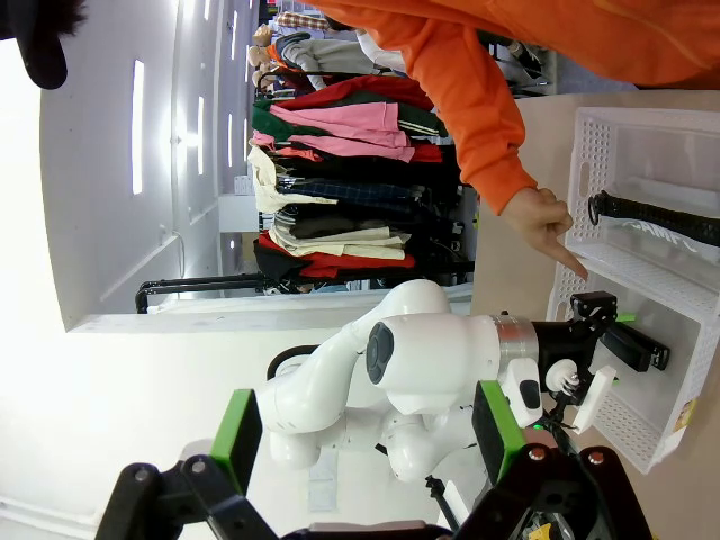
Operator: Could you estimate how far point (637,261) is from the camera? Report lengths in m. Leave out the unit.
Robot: 0.474
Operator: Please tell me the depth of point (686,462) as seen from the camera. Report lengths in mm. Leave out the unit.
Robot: 372
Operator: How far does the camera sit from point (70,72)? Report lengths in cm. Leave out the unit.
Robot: 166.2
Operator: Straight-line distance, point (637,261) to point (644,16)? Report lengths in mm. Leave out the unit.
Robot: 325
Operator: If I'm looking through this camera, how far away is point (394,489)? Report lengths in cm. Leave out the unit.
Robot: 228.3
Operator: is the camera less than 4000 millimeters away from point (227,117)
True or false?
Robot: False.
